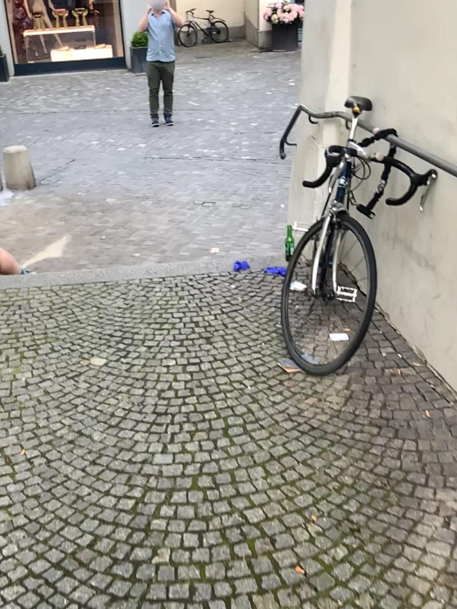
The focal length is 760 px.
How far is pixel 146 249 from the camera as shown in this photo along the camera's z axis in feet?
16.2

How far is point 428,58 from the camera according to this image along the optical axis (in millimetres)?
2970

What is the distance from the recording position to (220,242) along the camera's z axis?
16.4 ft

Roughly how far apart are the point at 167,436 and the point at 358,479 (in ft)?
2.39

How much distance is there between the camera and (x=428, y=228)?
3.06m

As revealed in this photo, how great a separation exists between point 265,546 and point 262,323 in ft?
5.53

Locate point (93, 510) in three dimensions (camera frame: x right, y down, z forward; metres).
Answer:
(-0.43, 0.66, 2.39)

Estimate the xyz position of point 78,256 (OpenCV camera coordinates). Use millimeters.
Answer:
(-968, -311, 4859)

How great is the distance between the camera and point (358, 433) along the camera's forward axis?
276cm

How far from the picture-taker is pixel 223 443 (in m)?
2.75

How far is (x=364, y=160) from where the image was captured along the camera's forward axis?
10.9ft

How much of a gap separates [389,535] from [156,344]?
65.6 inches

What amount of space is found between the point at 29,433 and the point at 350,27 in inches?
106

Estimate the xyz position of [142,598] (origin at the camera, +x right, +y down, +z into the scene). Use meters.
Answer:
(-0.23, 0.80, 2.01)

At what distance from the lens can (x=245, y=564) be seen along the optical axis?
2.13 meters

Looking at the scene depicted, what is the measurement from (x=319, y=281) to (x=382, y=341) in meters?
0.53

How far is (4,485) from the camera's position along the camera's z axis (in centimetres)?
253
